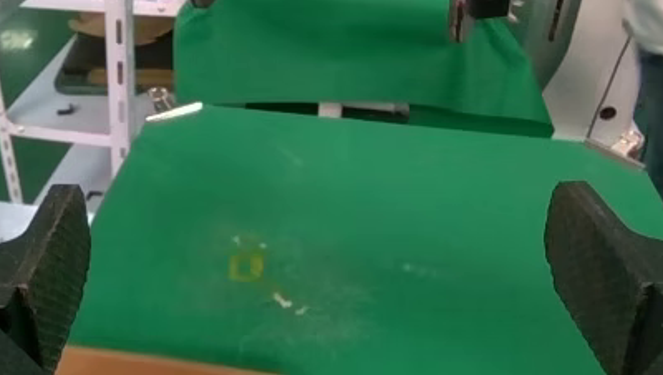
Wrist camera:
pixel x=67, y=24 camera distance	2.75 m
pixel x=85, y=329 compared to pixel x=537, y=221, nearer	Pixel x=85, y=329
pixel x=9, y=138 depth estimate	1.75 m
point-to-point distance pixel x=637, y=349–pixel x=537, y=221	0.67 m
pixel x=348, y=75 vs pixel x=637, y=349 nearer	Pixel x=637, y=349
